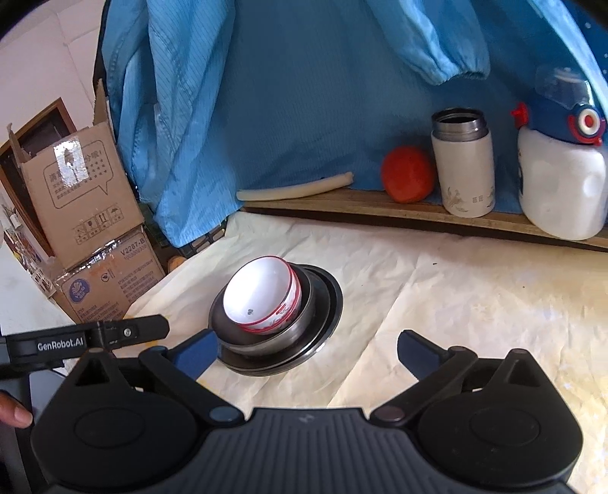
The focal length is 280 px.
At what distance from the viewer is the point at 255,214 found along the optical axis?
514 millimetres

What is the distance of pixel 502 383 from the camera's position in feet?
0.199

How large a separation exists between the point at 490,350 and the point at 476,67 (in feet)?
0.785

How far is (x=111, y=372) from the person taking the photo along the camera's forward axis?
0.064 meters

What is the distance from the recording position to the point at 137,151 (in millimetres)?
362

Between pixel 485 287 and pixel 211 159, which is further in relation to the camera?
pixel 211 159

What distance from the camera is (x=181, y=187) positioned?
1.348 feet

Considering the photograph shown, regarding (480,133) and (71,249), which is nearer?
(480,133)

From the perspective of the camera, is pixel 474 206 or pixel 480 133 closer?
pixel 480 133

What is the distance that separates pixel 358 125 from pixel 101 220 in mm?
394

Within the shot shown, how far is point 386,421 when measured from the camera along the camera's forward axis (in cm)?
5.5

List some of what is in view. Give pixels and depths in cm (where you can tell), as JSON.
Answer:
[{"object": "dark bowl", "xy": [262, 338], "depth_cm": 26.2}, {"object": "wooden ledge", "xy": [380, 209], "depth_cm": 33.1}, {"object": "white flask", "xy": [463, 167], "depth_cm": 22.2}, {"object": "white bottle", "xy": [562, 182]}, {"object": "white tube", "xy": [296, 189], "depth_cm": 41.7}]

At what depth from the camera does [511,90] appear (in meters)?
0.176

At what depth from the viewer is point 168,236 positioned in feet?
1.530

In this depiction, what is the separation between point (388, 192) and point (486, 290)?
159 millimetres

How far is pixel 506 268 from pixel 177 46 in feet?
1.453

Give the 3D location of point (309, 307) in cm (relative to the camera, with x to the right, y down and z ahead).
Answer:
(-0.1, 3.5, 26.8)

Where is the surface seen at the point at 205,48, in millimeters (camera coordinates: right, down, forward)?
(-129, -275, 250)
